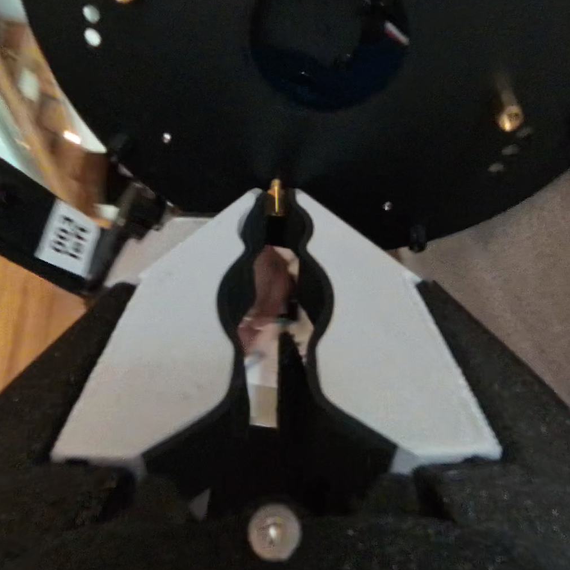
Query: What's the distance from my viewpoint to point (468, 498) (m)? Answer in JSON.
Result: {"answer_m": 0.062}
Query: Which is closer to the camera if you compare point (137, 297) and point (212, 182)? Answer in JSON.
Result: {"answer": "point (137, 297)"}
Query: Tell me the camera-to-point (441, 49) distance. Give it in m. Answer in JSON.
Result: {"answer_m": 0.108}
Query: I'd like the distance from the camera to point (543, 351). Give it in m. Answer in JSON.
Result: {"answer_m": 0.144}
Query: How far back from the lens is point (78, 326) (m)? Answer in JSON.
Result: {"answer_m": 0.085}
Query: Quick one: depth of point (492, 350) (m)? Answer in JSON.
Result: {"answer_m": 0.081}
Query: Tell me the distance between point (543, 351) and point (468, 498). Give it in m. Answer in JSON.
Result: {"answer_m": 0.100}
